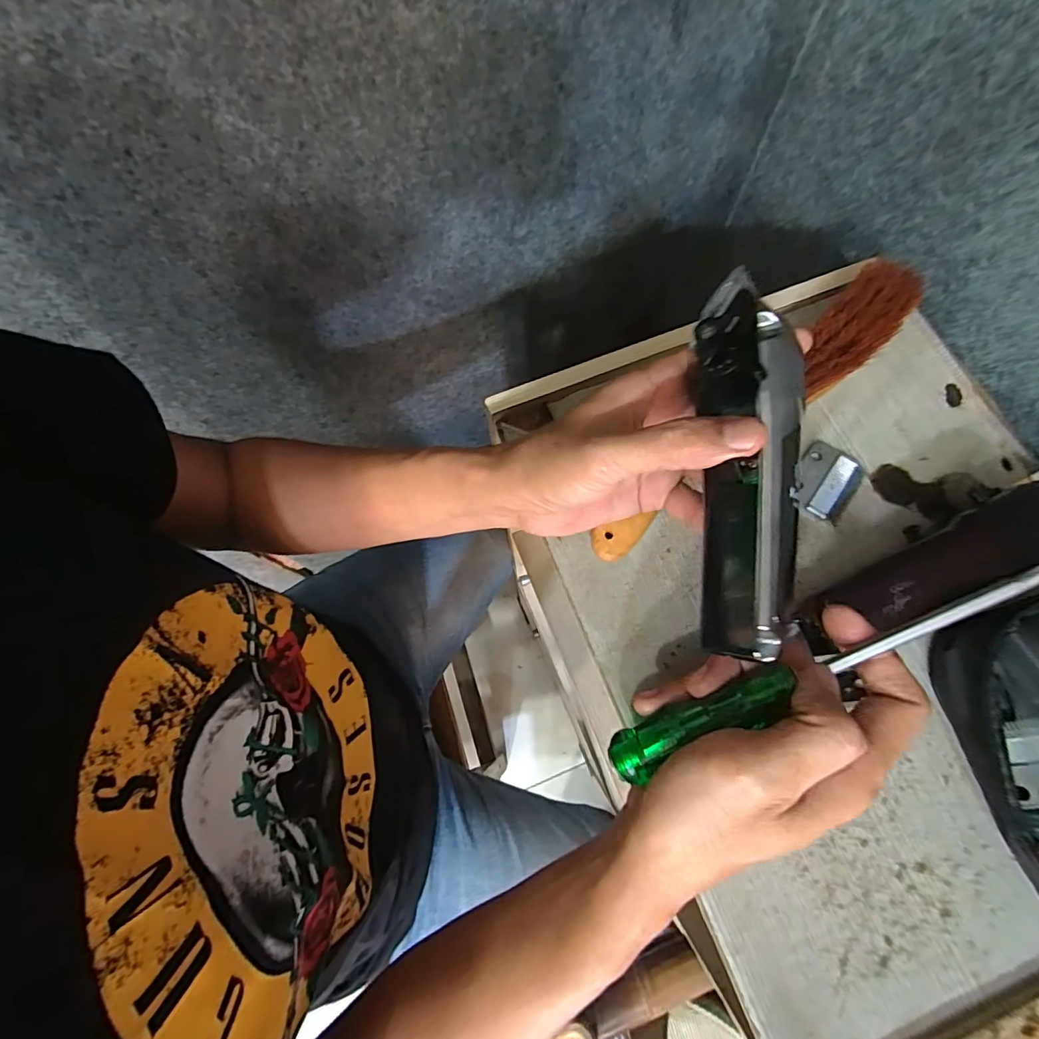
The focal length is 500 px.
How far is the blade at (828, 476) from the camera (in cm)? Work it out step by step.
Opposite edges: (842, 450), (803, 513)
Real size ≈ 4.6 cm
Size in the image = √((842 - 803)² + (513 - 450)²) = 74 px
Depth = focal length · real size / size in the image = 500 · 4.6 / 74 = 31.1 cm
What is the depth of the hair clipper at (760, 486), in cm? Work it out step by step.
Opposite edges: (744, 267), (744, 660)
Real size ≈ 17.1 cm
Size in the image = 660 - 267 = 393 px
Depth = focal length · real size / size in the image = 500 · 17.1 / 393 = 21.8 cm
